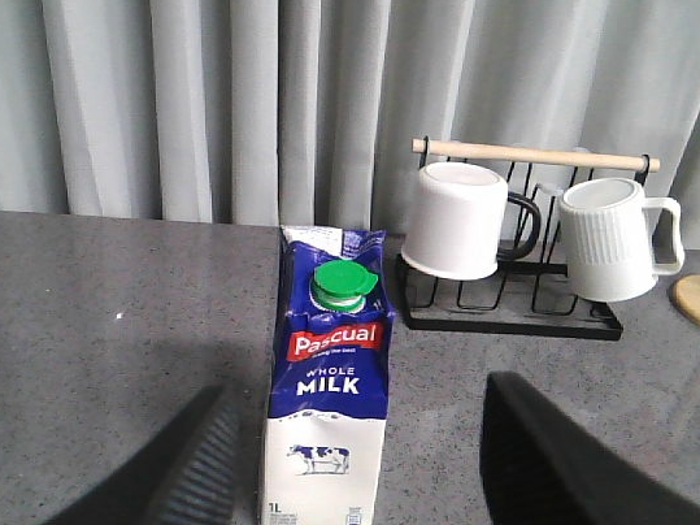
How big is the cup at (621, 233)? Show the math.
Real size ≈ 11.4 cm
Opposite edges: (616, 178), (627, 297)
Size in pixels = √((627 - 616)² + (297 - 178)²) = 120 px
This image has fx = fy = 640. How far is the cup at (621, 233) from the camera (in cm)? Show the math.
Distance = focal length × real size / size in pixels = 640 × 11.4 / 120 = 60.8 cm
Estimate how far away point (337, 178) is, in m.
0.801
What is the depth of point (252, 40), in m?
0.681
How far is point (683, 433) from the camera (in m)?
0.560
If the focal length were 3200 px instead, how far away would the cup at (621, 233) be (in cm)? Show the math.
Distance = focal length × real size / size in pixels = 3200 × 11.4 / 120 = 304.0 cm
